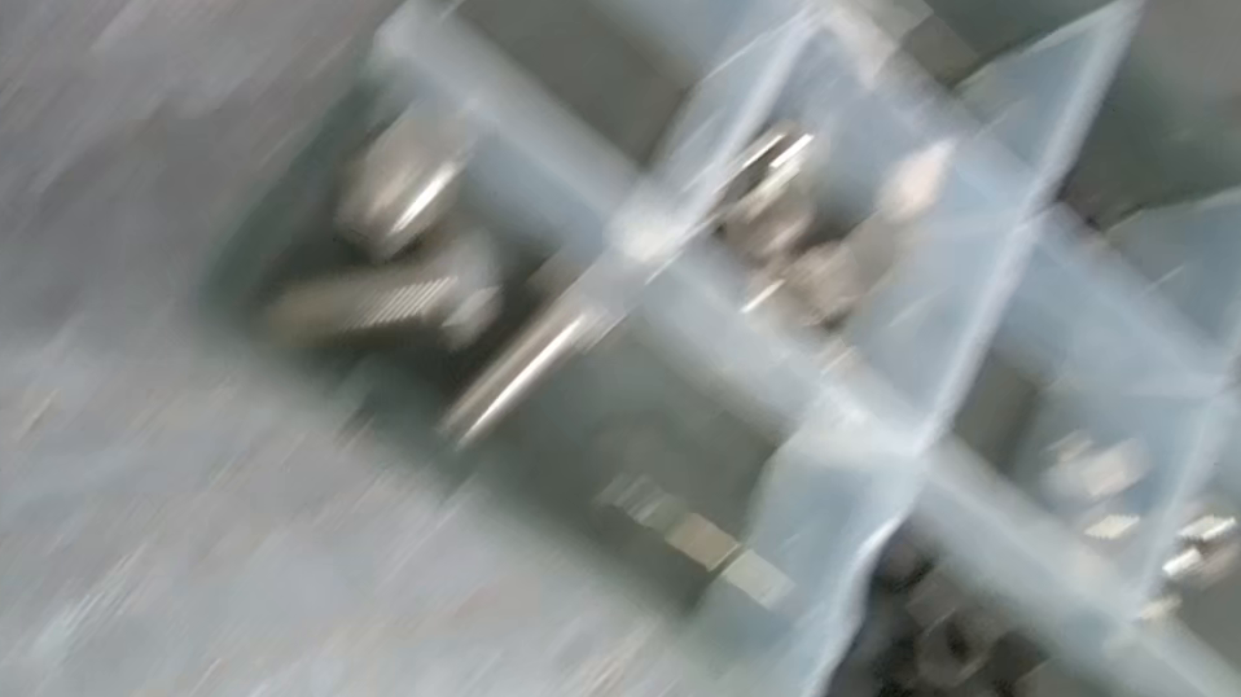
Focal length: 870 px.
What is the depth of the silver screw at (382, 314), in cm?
20.7
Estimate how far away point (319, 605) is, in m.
0.208
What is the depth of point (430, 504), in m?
0.217
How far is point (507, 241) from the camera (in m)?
0.212
